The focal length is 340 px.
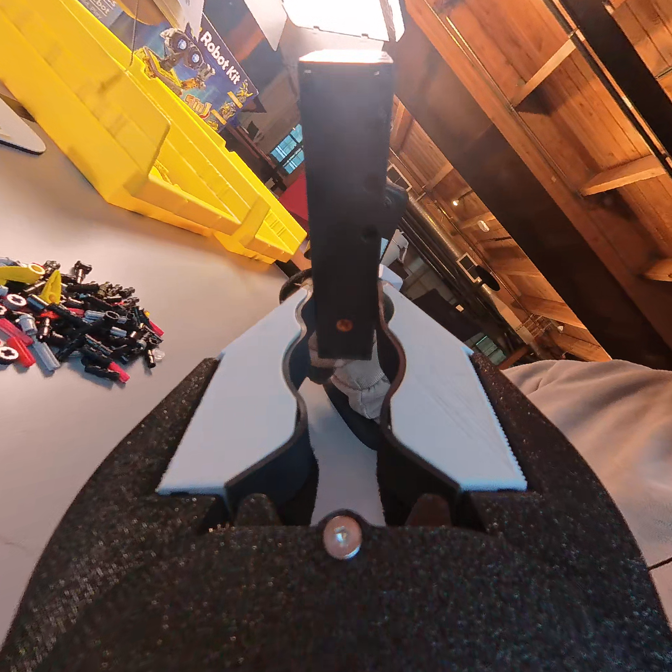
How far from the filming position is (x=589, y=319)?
407.2 centimetres

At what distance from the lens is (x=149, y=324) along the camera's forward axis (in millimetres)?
252

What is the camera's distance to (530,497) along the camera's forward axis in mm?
61

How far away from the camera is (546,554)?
5.4 centimetres

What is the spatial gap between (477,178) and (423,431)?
4.56 m

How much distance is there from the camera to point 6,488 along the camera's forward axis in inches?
5.10

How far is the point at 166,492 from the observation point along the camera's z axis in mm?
65

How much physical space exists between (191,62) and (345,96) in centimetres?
66.5

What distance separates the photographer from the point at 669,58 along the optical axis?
2.21 meters

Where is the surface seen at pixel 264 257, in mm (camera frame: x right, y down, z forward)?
(-140, -157, 675)

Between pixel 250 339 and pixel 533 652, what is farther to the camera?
pixel 250 339

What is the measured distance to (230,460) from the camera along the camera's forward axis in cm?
6.9

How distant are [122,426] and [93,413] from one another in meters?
0.01

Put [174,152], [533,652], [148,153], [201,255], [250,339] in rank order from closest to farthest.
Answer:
[533,652], [250,339], [148,153], [201,255], [174,152]

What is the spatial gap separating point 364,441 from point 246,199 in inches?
15.42

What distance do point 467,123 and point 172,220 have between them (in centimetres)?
433.7

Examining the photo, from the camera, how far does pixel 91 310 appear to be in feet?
0.67

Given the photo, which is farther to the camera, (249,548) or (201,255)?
(201,255)

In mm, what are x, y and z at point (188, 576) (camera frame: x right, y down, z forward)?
(-20, 34, 50)

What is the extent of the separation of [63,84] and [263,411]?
0.43 meters

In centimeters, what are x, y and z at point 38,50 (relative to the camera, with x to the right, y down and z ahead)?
(-28.4, -27.5, 32.9)

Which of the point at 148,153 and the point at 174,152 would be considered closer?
the point at 148,153

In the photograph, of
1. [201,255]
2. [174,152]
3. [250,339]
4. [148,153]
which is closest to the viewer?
[250,339]
